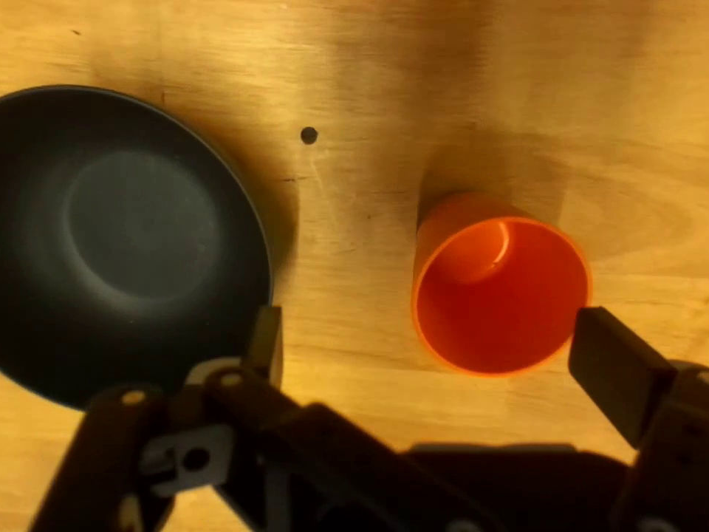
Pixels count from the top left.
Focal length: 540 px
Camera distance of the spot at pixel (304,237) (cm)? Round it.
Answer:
It's about 32 cm away.
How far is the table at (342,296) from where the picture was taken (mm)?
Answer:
It's 339 mm away.
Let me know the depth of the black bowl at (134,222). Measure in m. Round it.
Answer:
Close to 0.32 m.
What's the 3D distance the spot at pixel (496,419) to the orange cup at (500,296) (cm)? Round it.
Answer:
That's roughly 12 cm.
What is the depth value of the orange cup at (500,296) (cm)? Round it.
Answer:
The camera is 29 cm from the orange cup at (500,296).
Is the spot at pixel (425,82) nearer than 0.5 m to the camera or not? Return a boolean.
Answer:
true
